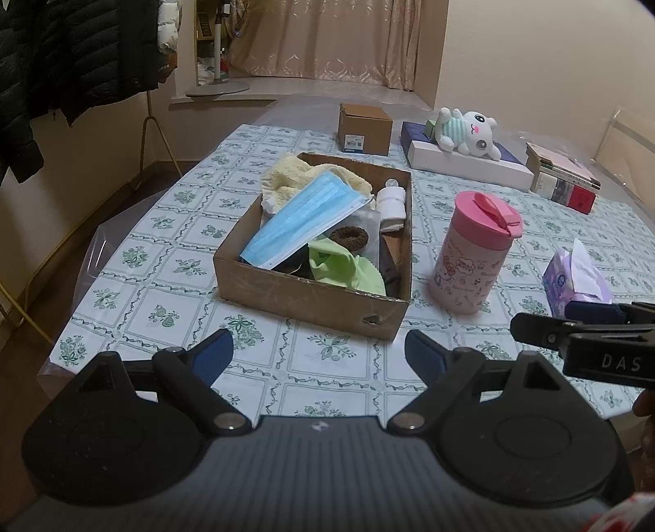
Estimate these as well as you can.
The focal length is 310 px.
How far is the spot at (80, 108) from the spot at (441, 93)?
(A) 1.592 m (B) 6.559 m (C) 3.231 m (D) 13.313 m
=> (A)
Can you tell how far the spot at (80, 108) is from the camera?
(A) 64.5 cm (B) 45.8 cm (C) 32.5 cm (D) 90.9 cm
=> (A)
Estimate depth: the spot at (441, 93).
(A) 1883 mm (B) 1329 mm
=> (B)
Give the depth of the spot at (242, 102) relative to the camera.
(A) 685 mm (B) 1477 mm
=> (B)
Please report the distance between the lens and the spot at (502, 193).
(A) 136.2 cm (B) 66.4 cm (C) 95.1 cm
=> (B)
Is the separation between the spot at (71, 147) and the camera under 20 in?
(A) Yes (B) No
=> (B)
